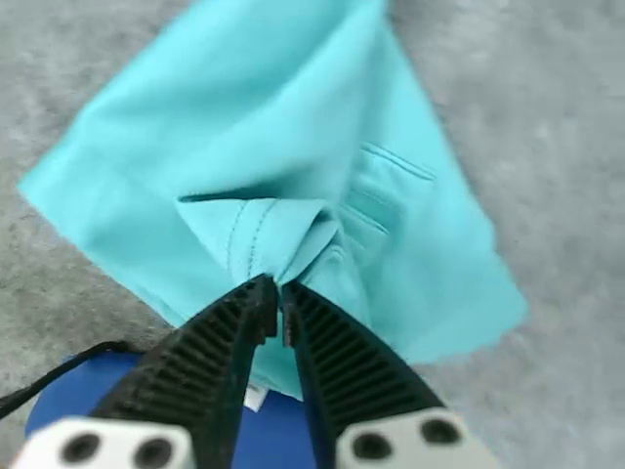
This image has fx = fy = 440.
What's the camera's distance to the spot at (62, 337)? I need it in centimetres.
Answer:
It's roughly 22.9 cm from the lens.
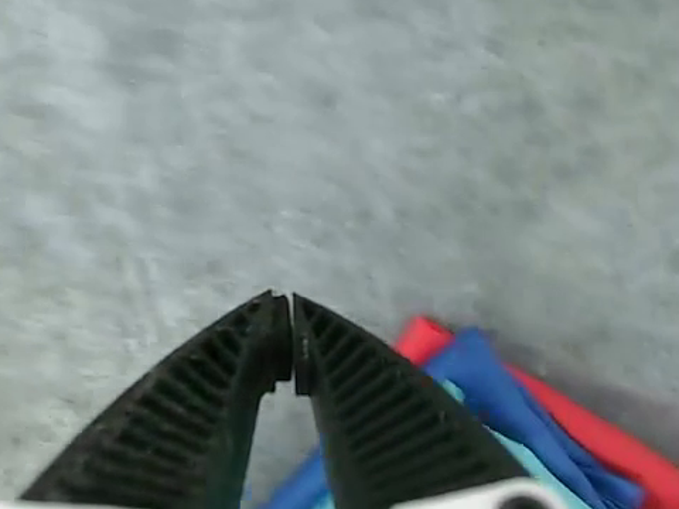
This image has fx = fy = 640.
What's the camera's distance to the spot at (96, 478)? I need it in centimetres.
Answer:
It's roughly 8.5 cm from the lens.
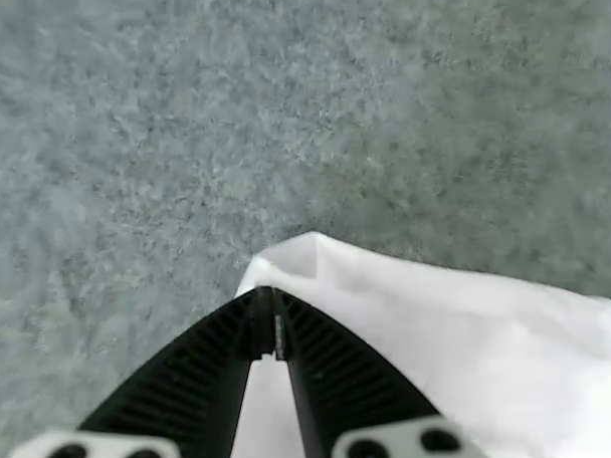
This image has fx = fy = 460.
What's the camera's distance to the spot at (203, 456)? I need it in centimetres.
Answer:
It's roughly 7.7 cm from the lens.
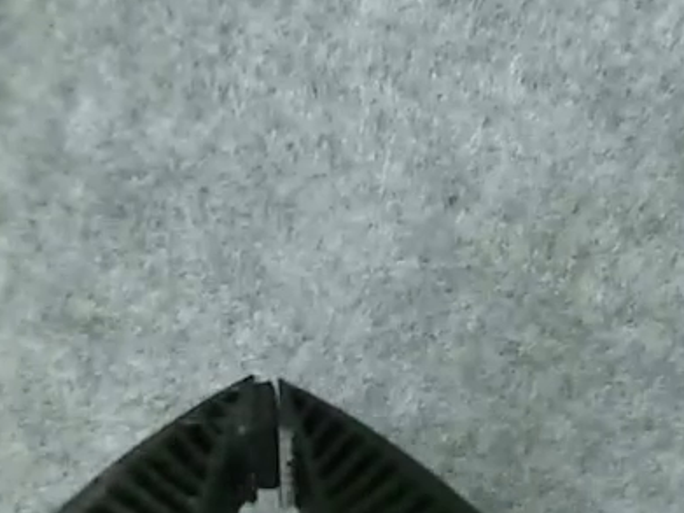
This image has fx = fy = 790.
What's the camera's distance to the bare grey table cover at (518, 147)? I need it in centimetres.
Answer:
It's roughly 16.0 cm from the lens.
